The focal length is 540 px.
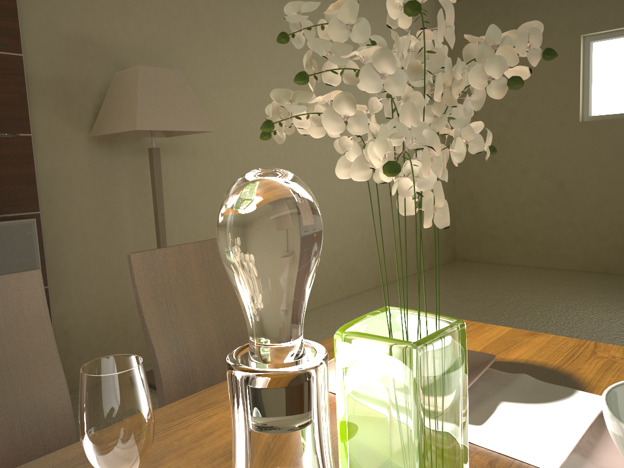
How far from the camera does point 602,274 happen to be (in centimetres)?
544

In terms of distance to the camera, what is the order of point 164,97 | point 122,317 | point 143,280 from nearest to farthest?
1. point 143,280
2. point 164,97
3. point 122,317

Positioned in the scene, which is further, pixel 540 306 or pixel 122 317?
pixel 540 306

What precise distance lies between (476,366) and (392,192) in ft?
2.23

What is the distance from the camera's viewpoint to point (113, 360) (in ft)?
1.96

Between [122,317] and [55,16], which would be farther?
[122,317]

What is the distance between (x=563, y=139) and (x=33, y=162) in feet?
16.2

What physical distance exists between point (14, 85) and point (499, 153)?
4.89 meters

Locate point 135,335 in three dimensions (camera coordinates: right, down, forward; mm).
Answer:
(-1102, 634, 3376)

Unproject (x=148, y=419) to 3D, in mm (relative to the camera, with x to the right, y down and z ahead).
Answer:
(-172, 195, 567)

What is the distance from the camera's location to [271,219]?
24cm

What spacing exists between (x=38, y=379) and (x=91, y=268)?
208 cm

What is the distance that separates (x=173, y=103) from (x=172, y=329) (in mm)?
1795

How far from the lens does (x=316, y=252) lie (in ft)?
0.83

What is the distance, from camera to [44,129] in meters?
2.91

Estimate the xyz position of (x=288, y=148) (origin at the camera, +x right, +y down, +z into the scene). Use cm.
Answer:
(-19, -68, 431)

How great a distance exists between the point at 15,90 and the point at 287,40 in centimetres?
268

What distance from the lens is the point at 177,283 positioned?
150 cm

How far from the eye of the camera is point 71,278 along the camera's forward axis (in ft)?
10.0

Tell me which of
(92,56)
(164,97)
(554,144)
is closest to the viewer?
(164,97)

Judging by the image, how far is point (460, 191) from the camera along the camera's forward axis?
6.41 m

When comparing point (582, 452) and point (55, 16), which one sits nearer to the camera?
point (582, 452)

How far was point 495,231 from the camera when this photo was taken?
20.3ft
